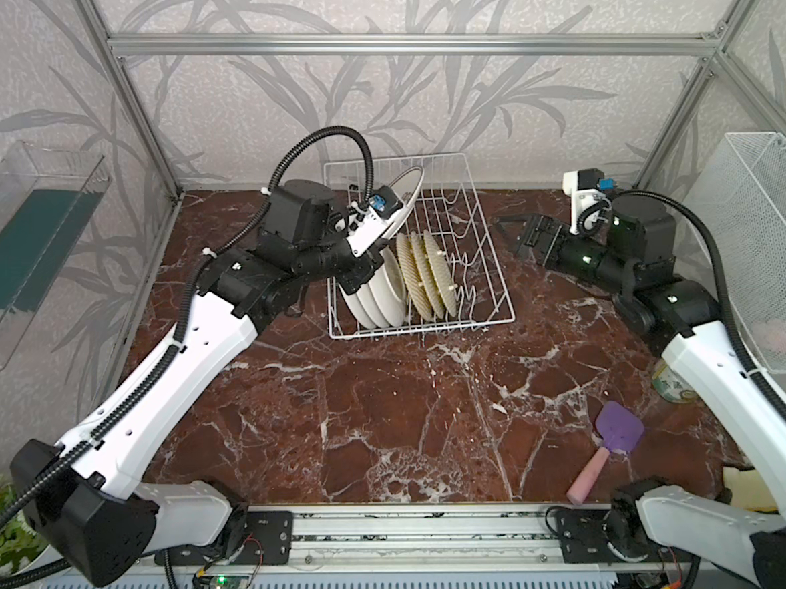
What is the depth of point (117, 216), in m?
1.046
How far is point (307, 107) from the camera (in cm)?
110.5
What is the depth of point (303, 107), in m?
1.106
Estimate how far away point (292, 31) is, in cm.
96.5
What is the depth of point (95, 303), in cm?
96.3
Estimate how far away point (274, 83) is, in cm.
105.8
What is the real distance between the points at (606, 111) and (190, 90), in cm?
92.5
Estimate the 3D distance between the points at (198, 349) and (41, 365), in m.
0.554
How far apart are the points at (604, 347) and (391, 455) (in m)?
0.462
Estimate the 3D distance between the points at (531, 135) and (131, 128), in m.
0.916
